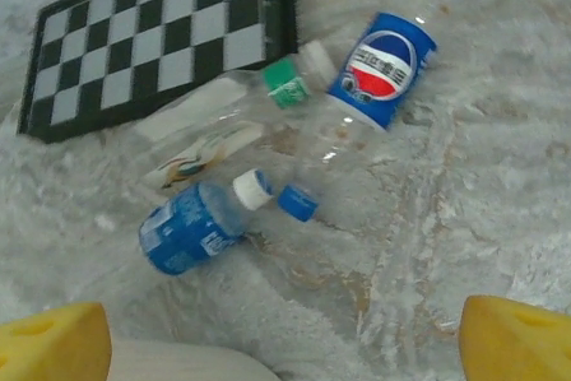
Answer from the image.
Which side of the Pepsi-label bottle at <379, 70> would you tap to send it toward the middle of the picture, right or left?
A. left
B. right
B
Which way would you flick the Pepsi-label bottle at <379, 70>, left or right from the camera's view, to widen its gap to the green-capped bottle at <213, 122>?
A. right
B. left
A
